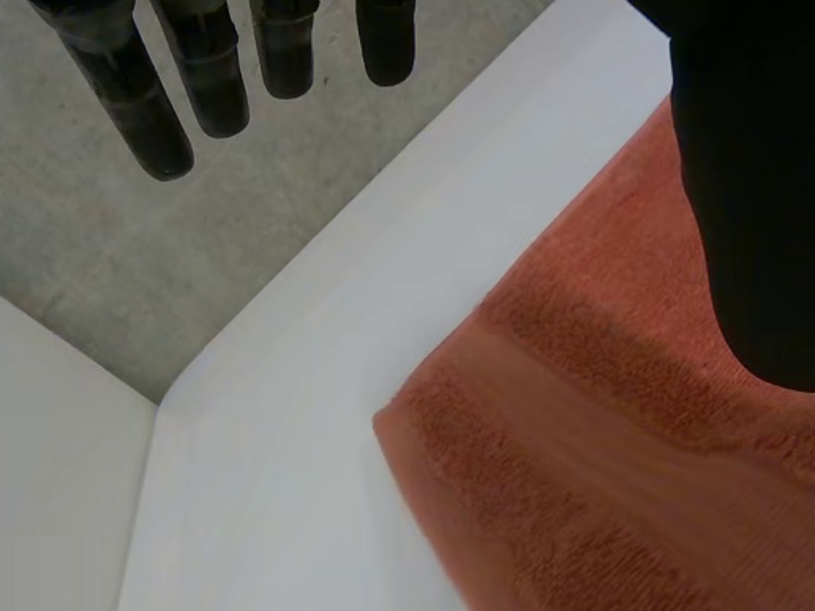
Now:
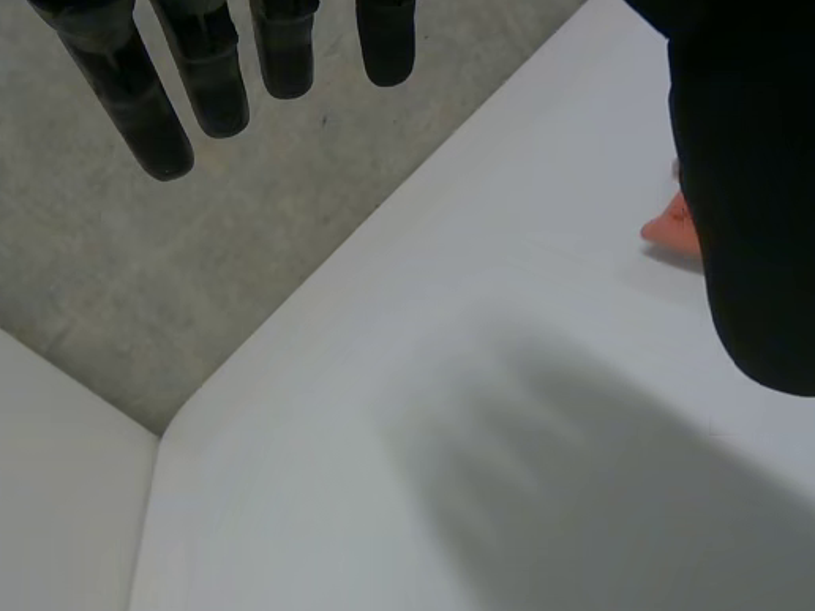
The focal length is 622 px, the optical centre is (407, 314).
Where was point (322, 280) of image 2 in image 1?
[324, 244]
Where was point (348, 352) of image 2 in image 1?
[349, 315]
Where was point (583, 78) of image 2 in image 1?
[596, 32]
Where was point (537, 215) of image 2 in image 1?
[548, 171]
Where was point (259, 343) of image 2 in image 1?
[259, 309]
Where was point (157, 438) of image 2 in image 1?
[155, 405]
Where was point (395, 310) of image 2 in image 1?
[399, 271]
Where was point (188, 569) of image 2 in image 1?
[186, 533]
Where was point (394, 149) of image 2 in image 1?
[397, 110]
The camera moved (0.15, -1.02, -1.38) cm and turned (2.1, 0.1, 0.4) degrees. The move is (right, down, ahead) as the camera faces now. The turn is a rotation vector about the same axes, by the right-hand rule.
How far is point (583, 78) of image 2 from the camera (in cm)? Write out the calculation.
Same point in image 1: (596, 32)
Lens distortion: small
With the camera's turn undone = (596, 32) rotated by (-2.1, -0.1, -0.4) degrees = (590, 58)
Parallax in y = 58 − 78 = -20 px
Pixels from centre = 58 − 314 = -256 px
Depth = (focal length × move down − pixels from centre × move ahead) ÷ parallax = (622 × (-1.02) − (-256) × (-1.38)) ÷ (-20) = (-634.44 − 353.28) ÷ (-20) = -987.72 ÷ (-20) = 49.4 cm
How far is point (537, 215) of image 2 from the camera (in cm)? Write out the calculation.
Same point in image 1: (548, 171)
Lens distortion: small
With the camera's turn undone = (548, 171) rotated by (-2.1, -0.1, -0.4) degrees = (545, 194)
Parallax in y = 194 − 215 = -21 px
Pixels from centre = 194 − 314 = -120 px
Depth = (focal length × move down − pixels from centre × move ahead) ÷ parallax = (622 × (-1.02) − (-120) × (-1.38)) ÷ (-21) = (-634.44 − 165.6) ÷ (-21) = -800.04 ÷ (-21) = 38.1 cm
